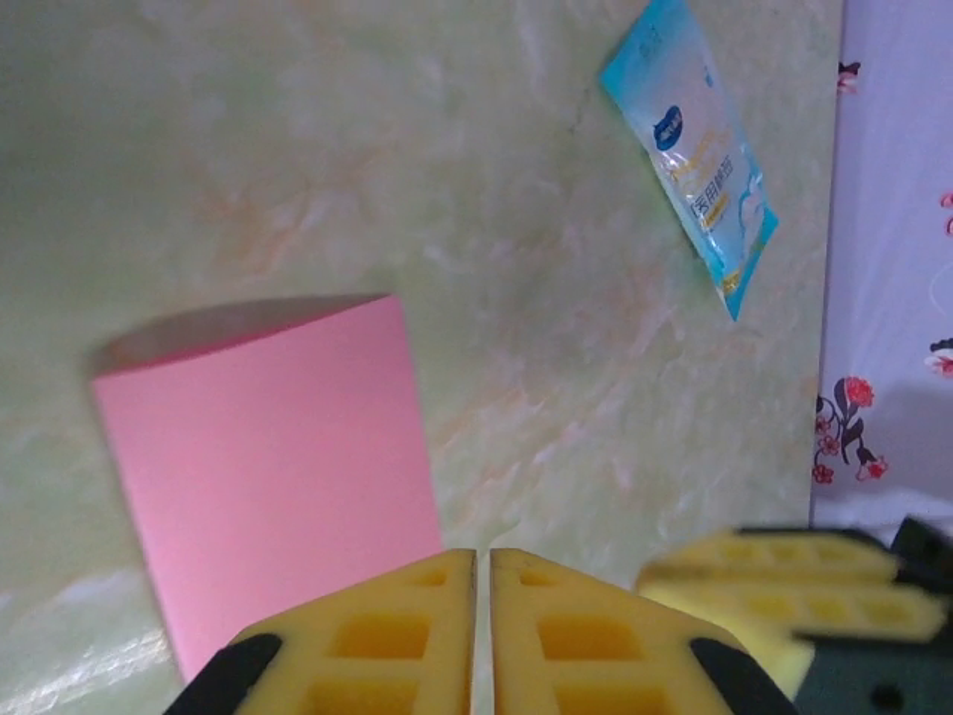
What is the forward (approach-axis) distance from the jaw tips to the pink paper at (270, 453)?
(1) 1.9 in
(2) 1.2 in
(3) 2.9 in
=> 3
hand lined up w/ the pink paper to within 2 in?
(1) No
(2) Yes
=> 1
